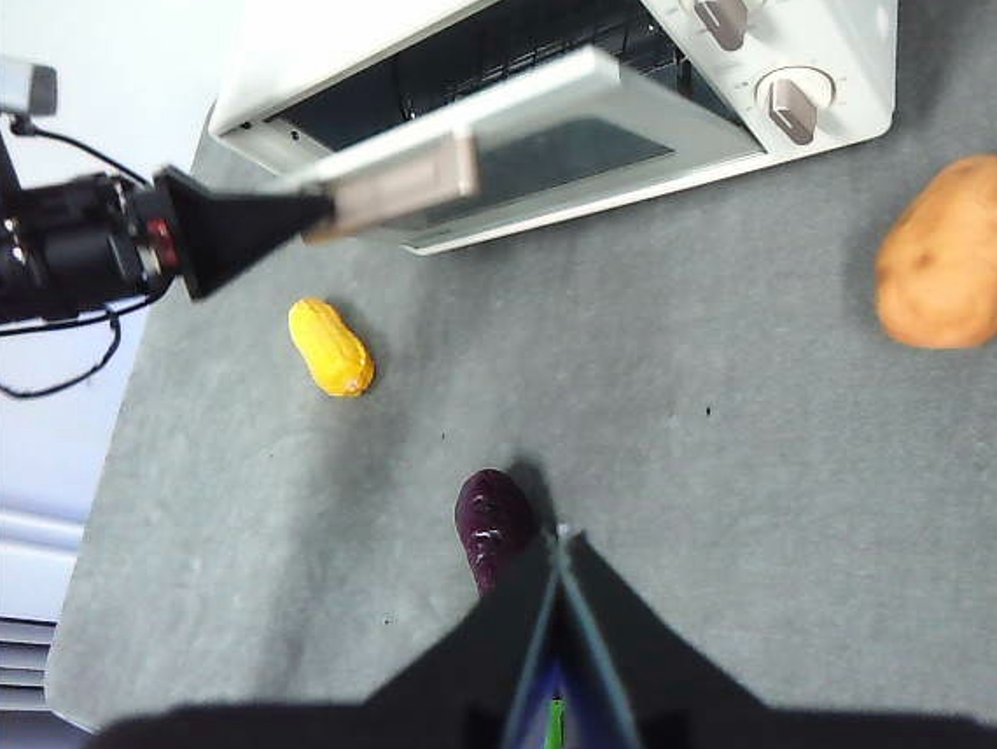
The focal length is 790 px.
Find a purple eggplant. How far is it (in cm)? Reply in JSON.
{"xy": [494, 525], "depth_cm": 47.2}
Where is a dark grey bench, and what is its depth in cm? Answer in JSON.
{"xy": [747, 471], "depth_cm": 42.4}
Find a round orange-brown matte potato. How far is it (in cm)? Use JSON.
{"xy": [964, 249], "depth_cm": 33.6}
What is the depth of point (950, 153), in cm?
40.8
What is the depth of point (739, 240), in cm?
47.0
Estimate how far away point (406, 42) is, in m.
0.382
